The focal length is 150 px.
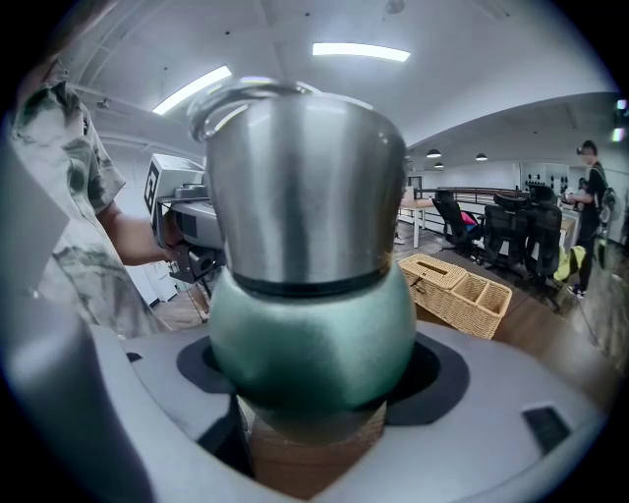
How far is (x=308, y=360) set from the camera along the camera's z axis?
7.2 centimetres

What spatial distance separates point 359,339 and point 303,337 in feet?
0.103

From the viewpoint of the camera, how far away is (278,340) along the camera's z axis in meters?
0.073

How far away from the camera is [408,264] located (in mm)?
422

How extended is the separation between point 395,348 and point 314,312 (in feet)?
0.202

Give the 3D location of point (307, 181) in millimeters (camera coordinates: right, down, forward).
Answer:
(-4, -35, 74)

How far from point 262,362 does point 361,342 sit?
59 millimetres

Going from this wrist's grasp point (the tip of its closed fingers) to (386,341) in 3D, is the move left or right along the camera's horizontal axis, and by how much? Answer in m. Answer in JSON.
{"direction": "right", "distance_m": 0.051}

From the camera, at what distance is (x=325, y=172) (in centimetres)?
7.4

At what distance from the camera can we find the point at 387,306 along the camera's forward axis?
8.5 centimetres

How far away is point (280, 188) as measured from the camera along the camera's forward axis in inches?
2.92

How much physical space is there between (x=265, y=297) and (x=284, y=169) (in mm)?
71

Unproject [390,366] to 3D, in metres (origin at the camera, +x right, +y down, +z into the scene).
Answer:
(0.050, 0.080, 0.077)

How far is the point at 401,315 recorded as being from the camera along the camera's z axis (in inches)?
3.41

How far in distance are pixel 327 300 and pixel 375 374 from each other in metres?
0.063

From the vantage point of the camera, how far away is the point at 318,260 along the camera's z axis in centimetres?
7.9

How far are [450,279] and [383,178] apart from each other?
0.395m

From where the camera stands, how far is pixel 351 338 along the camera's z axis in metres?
0.073

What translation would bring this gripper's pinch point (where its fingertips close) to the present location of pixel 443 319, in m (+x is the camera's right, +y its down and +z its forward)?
(0.356, 0.144, 0.198)

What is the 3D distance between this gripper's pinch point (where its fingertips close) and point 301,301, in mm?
37

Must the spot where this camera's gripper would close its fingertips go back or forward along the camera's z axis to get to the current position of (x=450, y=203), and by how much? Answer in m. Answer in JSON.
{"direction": "forward", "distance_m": 1.327}

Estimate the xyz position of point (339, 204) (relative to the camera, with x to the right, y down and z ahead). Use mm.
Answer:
(13, -23, 76)
